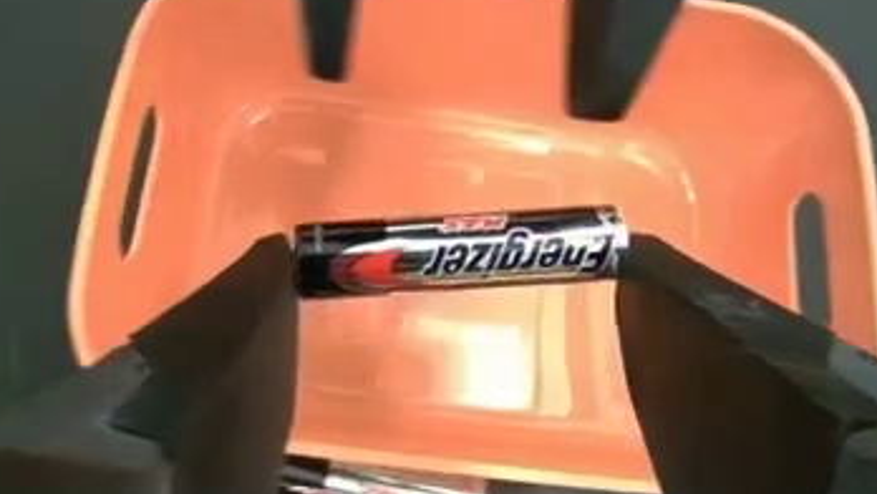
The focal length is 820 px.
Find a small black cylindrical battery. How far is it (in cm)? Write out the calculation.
Pixel: (457, 258)
Edge pixels: (299, 262), (629, 241)
Apparent size = √((629 − 299)² + (262 − 241)²) = 331 px
Physical size ≈ 4.3 cm
Distance from the camera = focal length × physical size / apparent size = 820 × 4.3 / 331 = 10.7 cm
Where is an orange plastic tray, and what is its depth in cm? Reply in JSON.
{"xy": [210, 112], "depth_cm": 20.8}
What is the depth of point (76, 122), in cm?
22.5
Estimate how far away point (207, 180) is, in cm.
21.2
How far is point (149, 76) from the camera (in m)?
0.176
